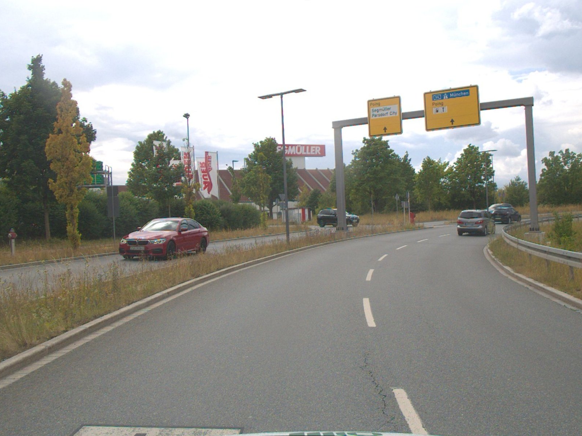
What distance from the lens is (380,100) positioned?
3381 centimetres

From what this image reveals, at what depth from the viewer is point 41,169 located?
32.8 m

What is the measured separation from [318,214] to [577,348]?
61.1m

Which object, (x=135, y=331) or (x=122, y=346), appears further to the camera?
(x=135, y=331)

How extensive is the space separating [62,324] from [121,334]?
3.84 ft

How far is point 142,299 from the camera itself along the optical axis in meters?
10.4

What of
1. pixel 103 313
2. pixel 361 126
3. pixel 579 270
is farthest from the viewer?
pixel 361 126

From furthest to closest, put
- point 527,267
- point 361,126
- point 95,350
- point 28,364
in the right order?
point 361,126, point 527,267, point 95,350, point 28,364

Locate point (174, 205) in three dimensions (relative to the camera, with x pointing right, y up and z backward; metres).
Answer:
(-9.26, 0.92, -47.02)

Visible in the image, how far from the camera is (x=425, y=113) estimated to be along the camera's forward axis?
3279 centimetres

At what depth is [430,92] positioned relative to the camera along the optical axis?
32.6m

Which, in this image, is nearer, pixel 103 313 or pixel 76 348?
pixel 76 348

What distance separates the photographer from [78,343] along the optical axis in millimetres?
7113

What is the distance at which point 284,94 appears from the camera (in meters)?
27.2

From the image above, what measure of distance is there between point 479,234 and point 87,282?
3108cm

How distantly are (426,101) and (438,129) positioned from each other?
1647 mm

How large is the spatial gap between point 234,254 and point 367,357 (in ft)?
40.5

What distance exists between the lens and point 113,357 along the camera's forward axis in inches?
255

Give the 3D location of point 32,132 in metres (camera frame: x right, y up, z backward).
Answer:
(-13.62, 4.34, -31.30)

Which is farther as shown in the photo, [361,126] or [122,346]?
[361,126]

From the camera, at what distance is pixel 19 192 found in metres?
33.0

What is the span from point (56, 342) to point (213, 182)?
161 feet

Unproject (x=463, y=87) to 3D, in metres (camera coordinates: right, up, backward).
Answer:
(9.40, 6.78, -31.82)
